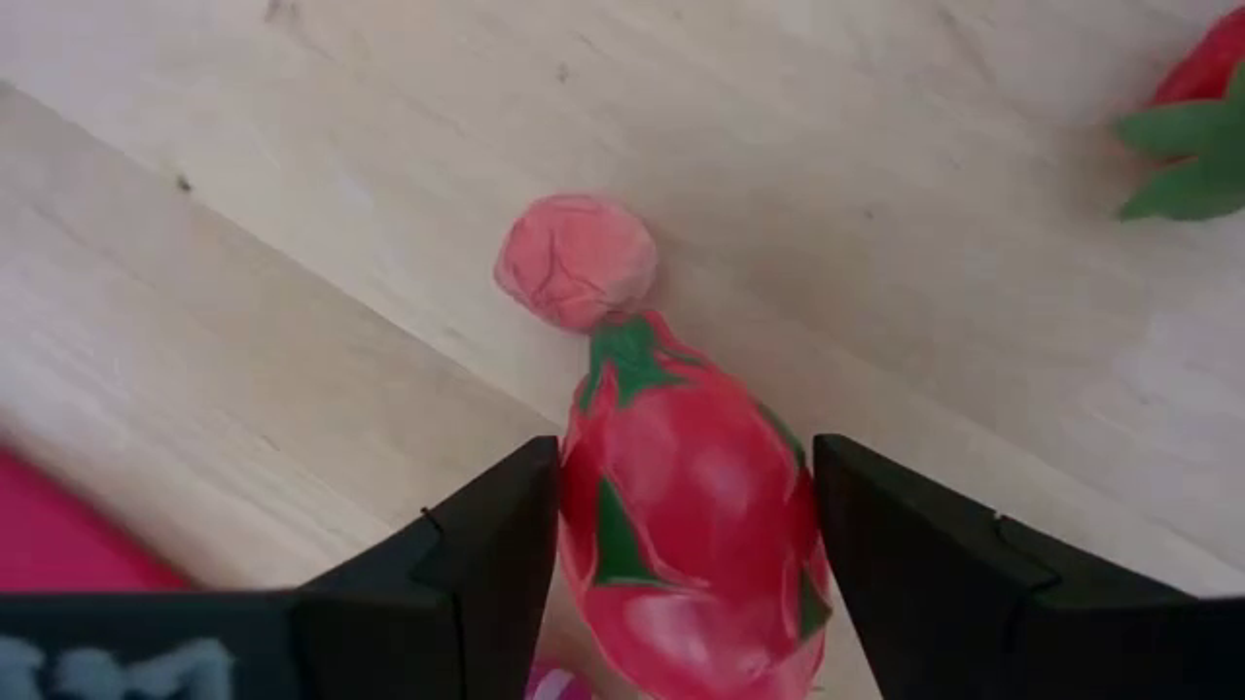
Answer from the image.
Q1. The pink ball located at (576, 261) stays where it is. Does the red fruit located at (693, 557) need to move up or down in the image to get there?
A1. up

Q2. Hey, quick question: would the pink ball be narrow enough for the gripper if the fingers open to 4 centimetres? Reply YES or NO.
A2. YES

